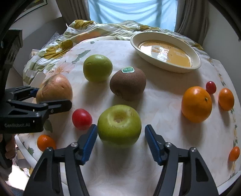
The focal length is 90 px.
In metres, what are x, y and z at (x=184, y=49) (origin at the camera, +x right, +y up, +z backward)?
(0.204, 0.169, -0.206)

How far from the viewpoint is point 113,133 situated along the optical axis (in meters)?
0.085

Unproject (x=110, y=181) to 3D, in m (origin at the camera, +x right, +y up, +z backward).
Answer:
(-0.014, -0.107, -0.092)

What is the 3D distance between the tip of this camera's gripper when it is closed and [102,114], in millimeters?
42

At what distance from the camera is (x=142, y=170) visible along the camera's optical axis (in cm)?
9.8

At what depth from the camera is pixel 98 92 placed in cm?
16.3

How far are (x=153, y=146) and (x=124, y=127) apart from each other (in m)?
0.036

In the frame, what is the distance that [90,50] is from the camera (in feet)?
0.801

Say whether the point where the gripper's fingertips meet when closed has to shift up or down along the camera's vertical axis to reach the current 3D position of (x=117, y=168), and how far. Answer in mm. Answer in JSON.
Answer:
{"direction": "down", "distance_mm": 52}

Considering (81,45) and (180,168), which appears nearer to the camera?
(180,168)

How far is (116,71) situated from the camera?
0.609ft

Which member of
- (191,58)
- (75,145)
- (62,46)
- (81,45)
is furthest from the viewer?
(62,46)

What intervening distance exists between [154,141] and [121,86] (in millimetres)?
80

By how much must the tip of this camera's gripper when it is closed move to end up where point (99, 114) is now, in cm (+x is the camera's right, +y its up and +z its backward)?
(-3.4, 1.8, -1.4)

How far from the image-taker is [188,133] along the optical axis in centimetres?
11.3

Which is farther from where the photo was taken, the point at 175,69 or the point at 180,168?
the point at 175,69

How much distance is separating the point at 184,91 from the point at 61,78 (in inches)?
8.75

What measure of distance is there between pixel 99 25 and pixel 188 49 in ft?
2.643

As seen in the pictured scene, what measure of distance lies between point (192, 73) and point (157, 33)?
179 millimetres

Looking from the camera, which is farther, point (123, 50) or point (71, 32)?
point (71, 32)

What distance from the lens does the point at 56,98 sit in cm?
10.9

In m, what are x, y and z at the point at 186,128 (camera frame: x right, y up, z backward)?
(0.105, -0.041, -0.118)

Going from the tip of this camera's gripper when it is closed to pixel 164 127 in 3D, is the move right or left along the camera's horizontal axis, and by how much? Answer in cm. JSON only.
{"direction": "right", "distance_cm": 6.4}

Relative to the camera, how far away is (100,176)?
0.097 metres

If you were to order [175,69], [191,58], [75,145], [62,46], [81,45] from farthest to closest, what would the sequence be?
[62,46], [81,45], [191,58], [175,69], [75,145]

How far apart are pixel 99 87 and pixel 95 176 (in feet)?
0.497

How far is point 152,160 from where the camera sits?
0.103 metres
